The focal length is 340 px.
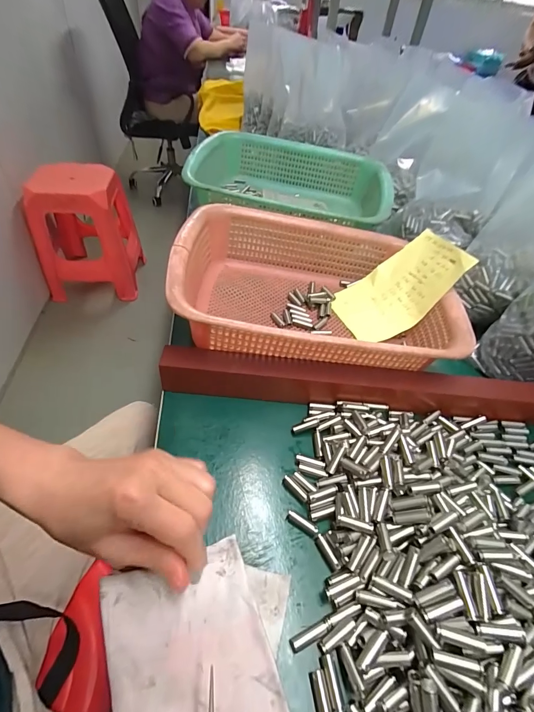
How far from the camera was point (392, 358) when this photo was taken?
12.63 inches

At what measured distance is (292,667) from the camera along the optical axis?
0.665ft

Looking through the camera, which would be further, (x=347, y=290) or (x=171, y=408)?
(x=347, y=290)

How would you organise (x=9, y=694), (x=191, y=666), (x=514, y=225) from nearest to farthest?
(x=191, y=666)
(x=9, y=694)
(x=514, y=225)

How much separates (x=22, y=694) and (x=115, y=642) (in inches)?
8.97

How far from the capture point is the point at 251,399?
0.333 metres

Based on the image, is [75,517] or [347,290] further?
[347,290]

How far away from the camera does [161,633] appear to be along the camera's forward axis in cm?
20.2

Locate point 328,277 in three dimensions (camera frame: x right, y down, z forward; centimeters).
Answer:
(8.6, -10.9, 47.7)

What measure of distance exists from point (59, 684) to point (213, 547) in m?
0.339

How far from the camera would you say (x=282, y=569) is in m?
0.237

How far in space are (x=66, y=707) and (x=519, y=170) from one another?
812 millimetres

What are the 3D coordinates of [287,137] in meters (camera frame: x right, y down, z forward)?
(0.036, -0.394, 0.617)

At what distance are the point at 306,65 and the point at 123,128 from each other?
5.804 feet

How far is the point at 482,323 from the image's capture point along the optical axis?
431mm

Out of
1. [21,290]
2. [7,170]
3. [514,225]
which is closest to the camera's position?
[514,225]

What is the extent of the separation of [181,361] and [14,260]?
60.42 inches

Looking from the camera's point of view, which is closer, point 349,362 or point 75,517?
point 75,517

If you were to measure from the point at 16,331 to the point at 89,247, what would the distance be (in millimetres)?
528

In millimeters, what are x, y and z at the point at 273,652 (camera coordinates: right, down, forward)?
(4, 177, 204)

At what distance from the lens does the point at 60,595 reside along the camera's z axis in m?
0.408

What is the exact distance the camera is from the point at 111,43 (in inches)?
57.68

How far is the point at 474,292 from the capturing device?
0.420 metres
